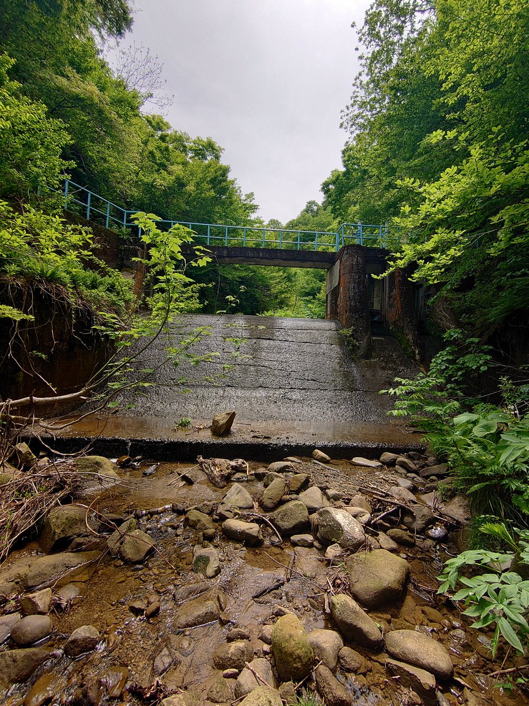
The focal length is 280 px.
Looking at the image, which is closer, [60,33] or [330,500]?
[330,500]

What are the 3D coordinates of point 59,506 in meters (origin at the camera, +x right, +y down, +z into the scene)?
(-1.69, 1.26, 2.32)

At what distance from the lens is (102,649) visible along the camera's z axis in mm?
1381

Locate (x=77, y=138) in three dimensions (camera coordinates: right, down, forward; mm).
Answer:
(-5957, -6838, 8977)

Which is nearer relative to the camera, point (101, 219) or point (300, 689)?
point (300, 689)

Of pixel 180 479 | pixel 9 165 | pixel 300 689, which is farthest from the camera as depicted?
pixel 9 165

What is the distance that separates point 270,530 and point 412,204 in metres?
9.28

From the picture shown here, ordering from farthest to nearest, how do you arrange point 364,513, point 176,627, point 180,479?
point 180,479 → point 364,513 → point 176,627

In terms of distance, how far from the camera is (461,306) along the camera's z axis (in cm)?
578

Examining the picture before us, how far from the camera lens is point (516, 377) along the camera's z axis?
4.85 metres

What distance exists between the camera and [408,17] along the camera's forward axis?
990cm

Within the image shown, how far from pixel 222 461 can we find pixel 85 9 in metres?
14.3

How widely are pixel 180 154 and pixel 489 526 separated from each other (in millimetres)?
18832

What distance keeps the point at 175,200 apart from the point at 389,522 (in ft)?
50.4

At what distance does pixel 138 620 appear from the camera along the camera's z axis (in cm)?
155

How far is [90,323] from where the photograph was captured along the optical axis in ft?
17.7

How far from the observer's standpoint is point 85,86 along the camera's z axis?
27.5 ft

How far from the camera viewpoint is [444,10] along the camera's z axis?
20.4 feet

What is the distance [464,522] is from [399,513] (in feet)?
1.63

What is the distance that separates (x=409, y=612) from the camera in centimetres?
165

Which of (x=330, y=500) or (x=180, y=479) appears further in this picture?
(x=180, y=479)

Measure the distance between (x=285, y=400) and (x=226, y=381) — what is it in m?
1.42

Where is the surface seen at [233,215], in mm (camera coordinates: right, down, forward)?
(-1765, -7701, 15781)
